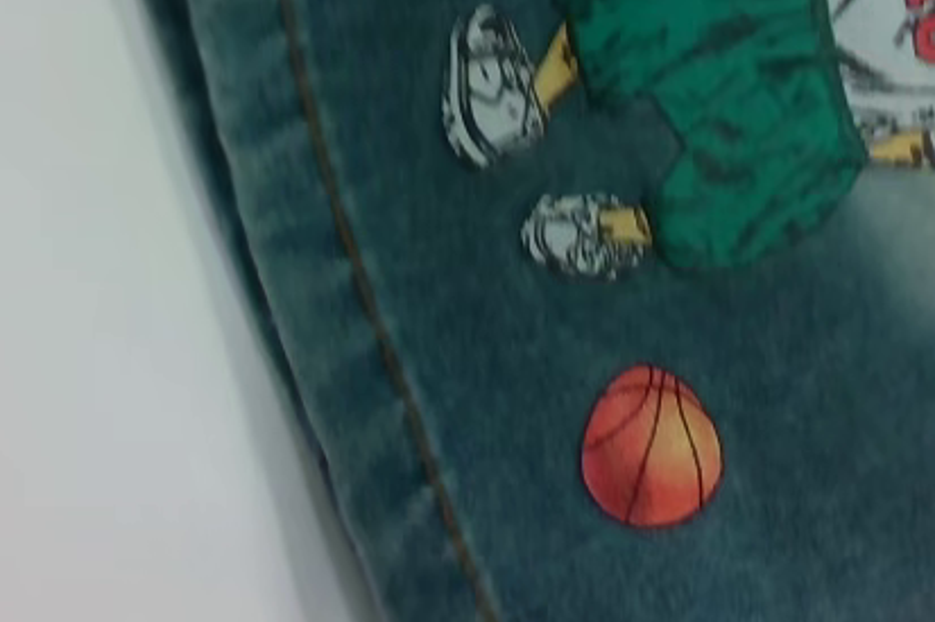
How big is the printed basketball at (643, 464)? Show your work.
Actual span ≈ 2.5 cm
Edge pixels: (609, 512), (694, 394)
Span in the image = √((694 − 609)² + (512 − 394)²) = 145 px
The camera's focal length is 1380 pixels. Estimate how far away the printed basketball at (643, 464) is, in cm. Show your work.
Depth = focal length × actual span ÷ span in the image = 1380 × 2.5 ÷ 145 = 23.8 cm
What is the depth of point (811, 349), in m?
0.246
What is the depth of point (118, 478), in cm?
19.2
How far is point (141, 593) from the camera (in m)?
0.192
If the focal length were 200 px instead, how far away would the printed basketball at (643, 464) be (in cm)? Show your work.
Depth = focal length × actual span ÷ span in the image = 200 × 2.5 ÷ 145 = 3.4 cm
